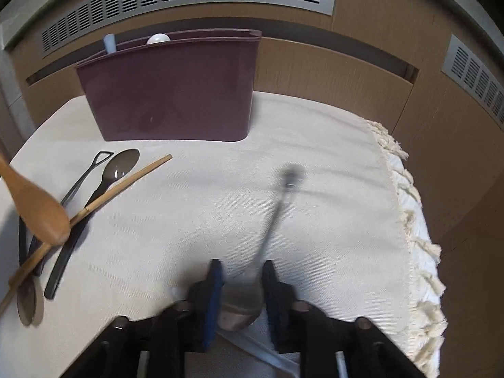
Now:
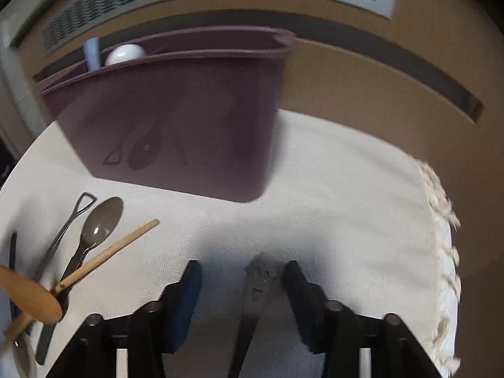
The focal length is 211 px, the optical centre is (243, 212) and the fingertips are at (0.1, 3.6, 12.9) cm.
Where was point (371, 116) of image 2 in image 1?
[324, 89]
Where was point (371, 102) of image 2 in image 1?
[323, 79]
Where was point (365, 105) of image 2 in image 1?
[319, 82]
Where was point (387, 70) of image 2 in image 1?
[332, 54]
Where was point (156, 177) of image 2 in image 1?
[163, 133]
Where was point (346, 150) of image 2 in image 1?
[307, 113]
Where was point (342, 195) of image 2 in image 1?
[307, 136]
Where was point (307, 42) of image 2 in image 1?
[271, 39]
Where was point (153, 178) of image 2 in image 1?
[161, 134]
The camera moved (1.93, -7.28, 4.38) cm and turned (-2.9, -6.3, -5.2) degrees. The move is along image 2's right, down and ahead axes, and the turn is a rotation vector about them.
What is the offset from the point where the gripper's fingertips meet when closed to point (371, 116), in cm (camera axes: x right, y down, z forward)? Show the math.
Same point in image 1: (324, 89)
Lens distortion: too large to triangulate
Estimated depth ≈ 18.7 cm
Right of the camera ≈ 14.5 cm
Down from the camera ≈ -10.9 cm
Offset = (right, down, depth) − fingertips = (14.5, -10.9, 18.7) − (0.1, 3.6, 12.9) = (14.4, -14.5, 5.8) cm
Would closing now pinch that exact spot? no
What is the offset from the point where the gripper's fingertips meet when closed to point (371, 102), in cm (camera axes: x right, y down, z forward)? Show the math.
Same point in image 1: (323, 79)
Lens distortion: too large to triangulate
Estimated depth ≈ 17.3 cm
Right of the camera ≈ 13.9 cm
Down from the camera ≈ -11.9 cm
Offset = (right, down, depth) − fingertips = (13.9, -11.9, 17.3) − (0.1, 3.6, 12.9) = (13.8, -15.5, 4.4) cm
Would closing now pinch that exact spot? no
